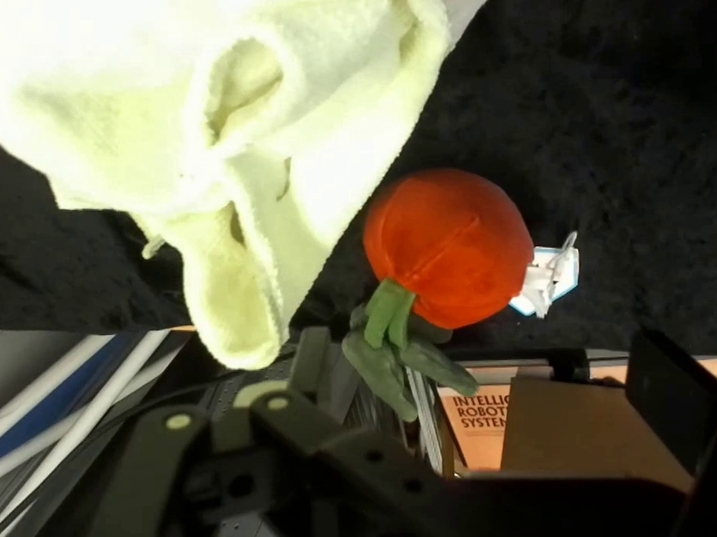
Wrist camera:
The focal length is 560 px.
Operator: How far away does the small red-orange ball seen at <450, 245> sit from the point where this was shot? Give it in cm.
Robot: approximately 24.8 cm
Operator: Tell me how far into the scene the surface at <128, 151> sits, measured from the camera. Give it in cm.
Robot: approximately 18.7 cm
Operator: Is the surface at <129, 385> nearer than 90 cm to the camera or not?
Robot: no
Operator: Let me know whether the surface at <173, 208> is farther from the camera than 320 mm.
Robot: no
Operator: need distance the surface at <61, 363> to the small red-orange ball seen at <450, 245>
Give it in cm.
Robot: approximately 94.6 cm
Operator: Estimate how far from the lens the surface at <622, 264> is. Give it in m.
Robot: approximately 0.299 m
